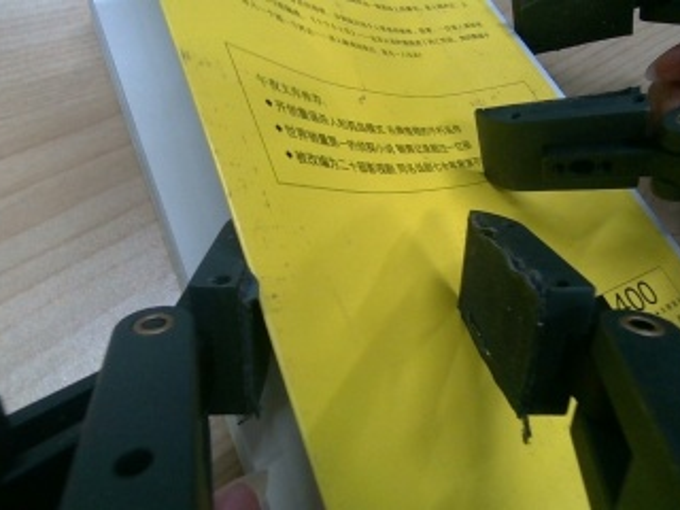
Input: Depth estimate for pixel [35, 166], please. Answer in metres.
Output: About 0.124 metres from the camera.
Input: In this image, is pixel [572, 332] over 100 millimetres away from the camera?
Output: No.
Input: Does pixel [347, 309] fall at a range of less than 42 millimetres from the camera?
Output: No.
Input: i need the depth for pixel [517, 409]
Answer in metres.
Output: That's 0.080 metres.
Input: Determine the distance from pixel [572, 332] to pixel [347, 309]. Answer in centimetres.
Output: Around 3.9 centimetres, point to point.
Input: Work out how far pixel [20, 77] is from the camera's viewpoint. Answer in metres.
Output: About 0.135 metres from the camera.
